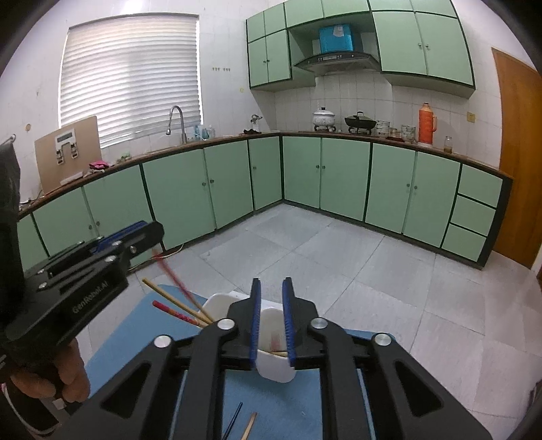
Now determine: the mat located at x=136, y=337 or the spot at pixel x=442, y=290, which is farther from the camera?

The more distant is the spot at pixel x=442, y=290.

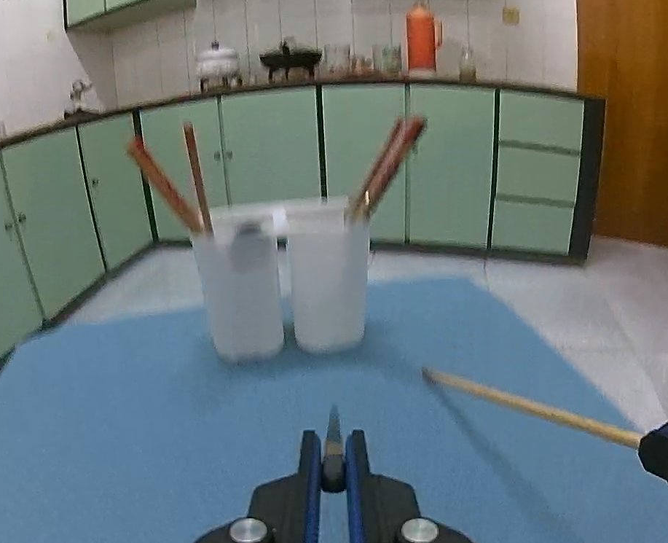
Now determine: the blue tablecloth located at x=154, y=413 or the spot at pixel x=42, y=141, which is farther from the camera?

The more distant is the spot at pixel x=42, y=141.

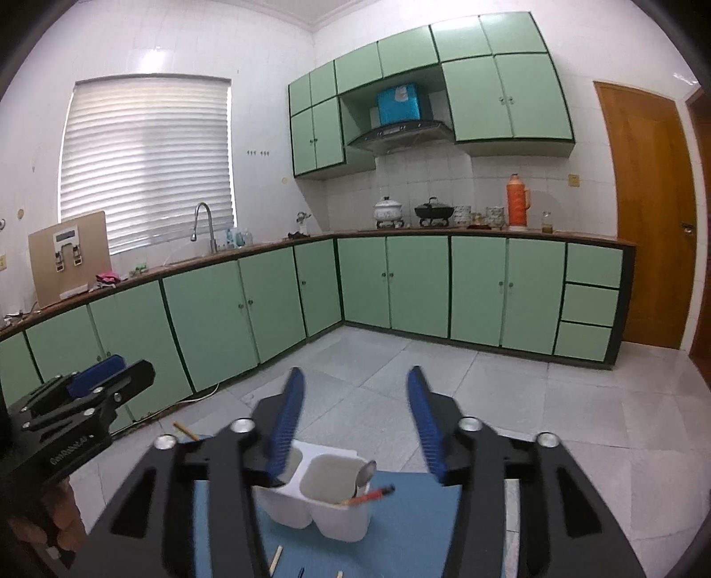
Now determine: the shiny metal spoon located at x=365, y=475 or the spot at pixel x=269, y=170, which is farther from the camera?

The more distant is the spot at pixel x=269, y=170.

